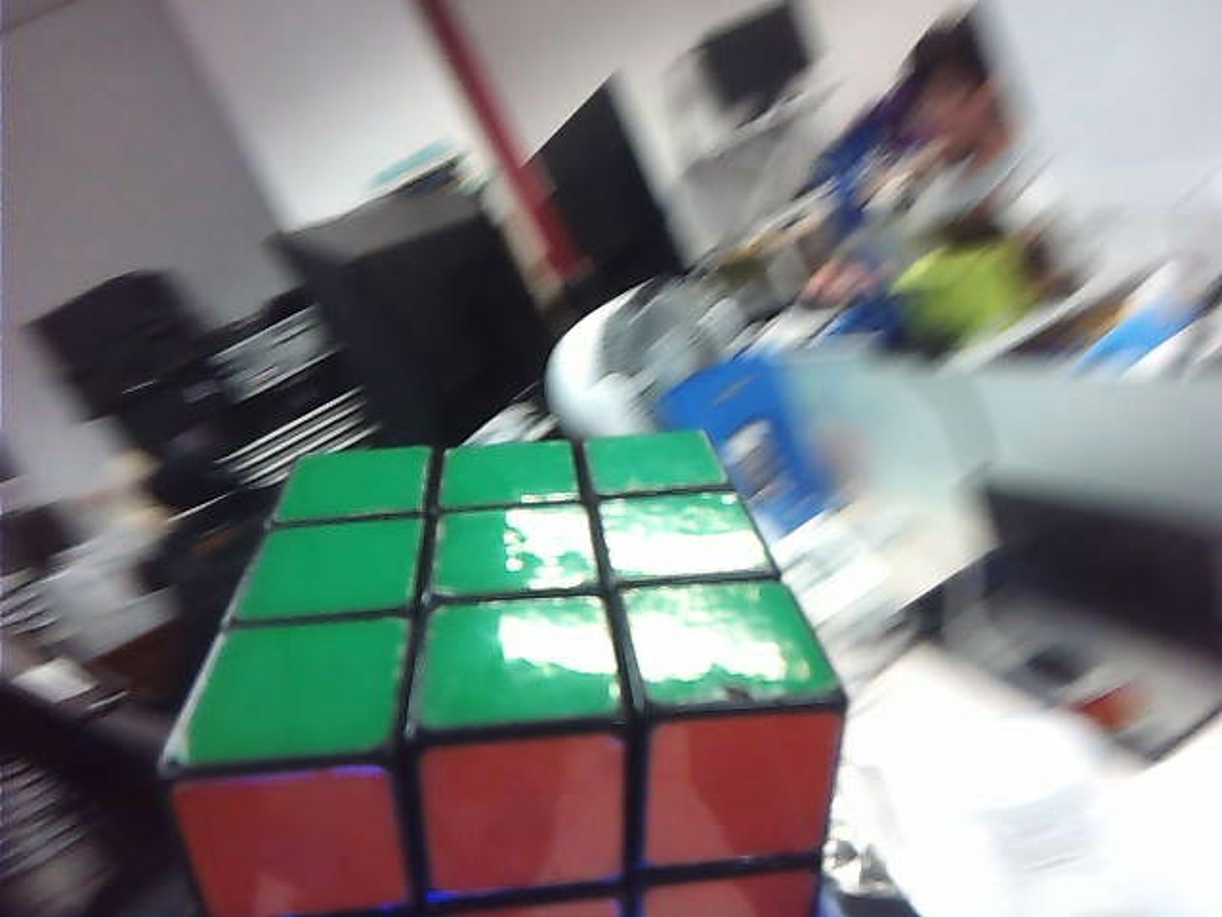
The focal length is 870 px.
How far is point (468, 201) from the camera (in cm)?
157.1
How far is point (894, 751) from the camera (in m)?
0.58
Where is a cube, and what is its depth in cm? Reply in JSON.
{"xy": [358, 482], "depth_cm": 10.8}
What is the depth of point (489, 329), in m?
1.43
